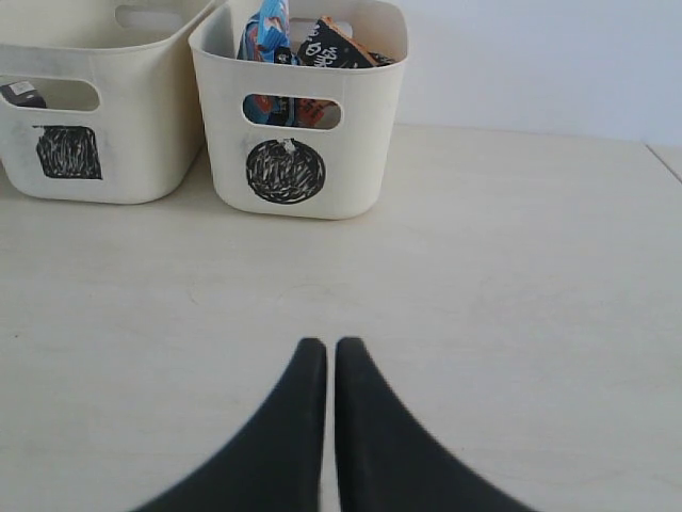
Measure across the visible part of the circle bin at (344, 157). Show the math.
Physical size ≈ 15.7 cm
Edge pixels: (203, 109), (395, 109)
Size in the image = 395 - 203 = 192 px
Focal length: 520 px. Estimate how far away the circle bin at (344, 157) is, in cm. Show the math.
Distance = focal length · physical size / size in the image = 520 · 15.7 / 192 = 42.5 cm
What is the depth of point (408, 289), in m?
0.408
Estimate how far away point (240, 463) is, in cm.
6.9
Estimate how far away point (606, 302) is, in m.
0.409
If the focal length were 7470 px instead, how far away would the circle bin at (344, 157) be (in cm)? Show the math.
Distance = focal length · physical size / size in the image = 7470 · 15.7 / 192 = 610.8 cm
